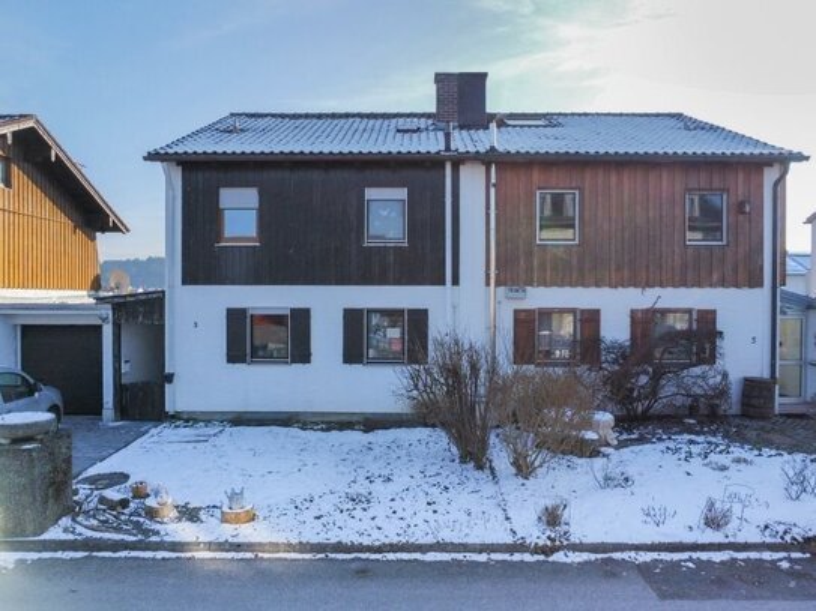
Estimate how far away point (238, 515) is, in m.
6.77
